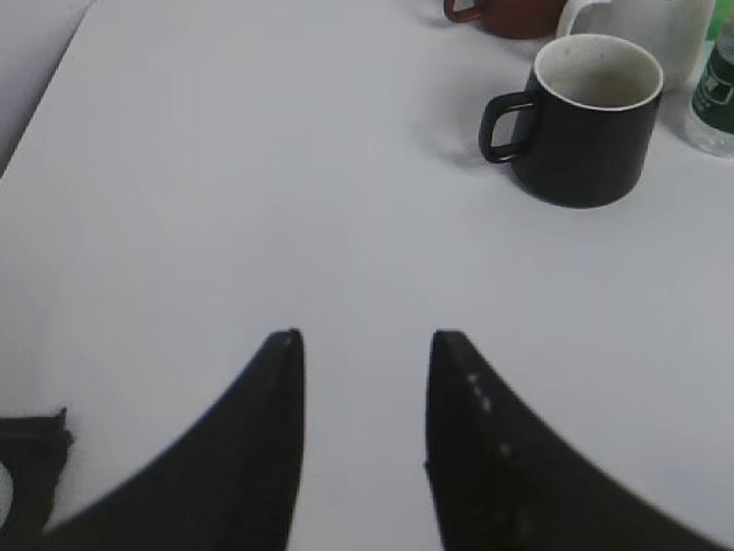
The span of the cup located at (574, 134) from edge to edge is 3.8 inches.
